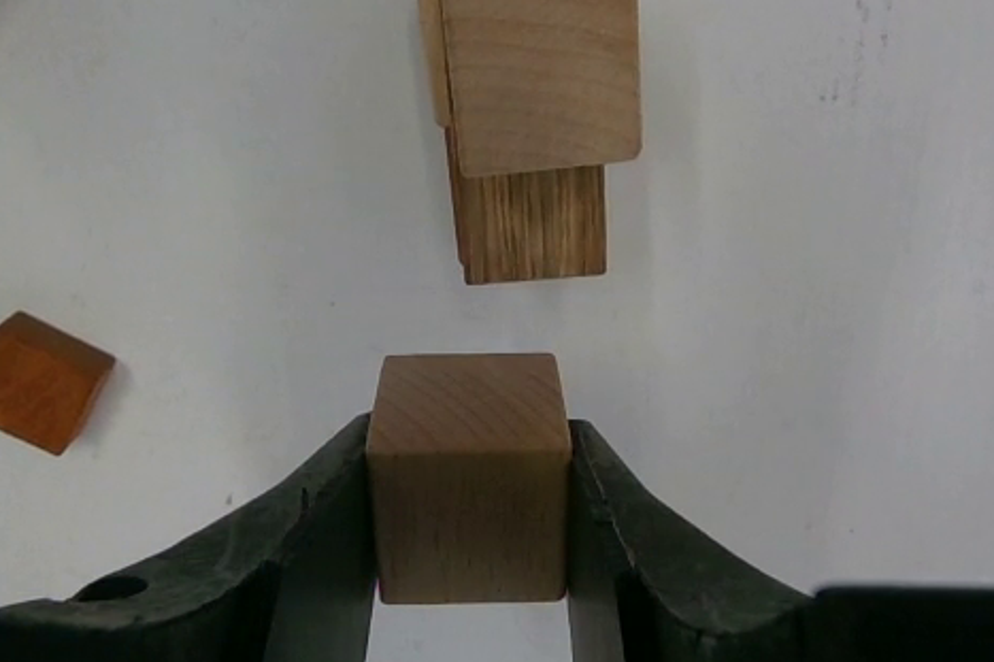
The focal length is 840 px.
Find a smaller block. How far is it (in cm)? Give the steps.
Position in the image: (35, 388)
Edges: (11, 432), (60, 333)
Span in pixels = √((60 - 11)² + (432 - 333)²) = 110 px
Actual span ≈ 3.1 cm
Distance from the camera = focal length × actual span / span in pixels = 840 × 3.1 / 110 = 23.7 cm
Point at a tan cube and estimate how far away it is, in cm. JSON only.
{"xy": [471, 443], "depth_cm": 12.2}
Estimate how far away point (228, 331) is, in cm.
23.9
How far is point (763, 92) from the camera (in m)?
0.220
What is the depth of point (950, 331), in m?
0.250
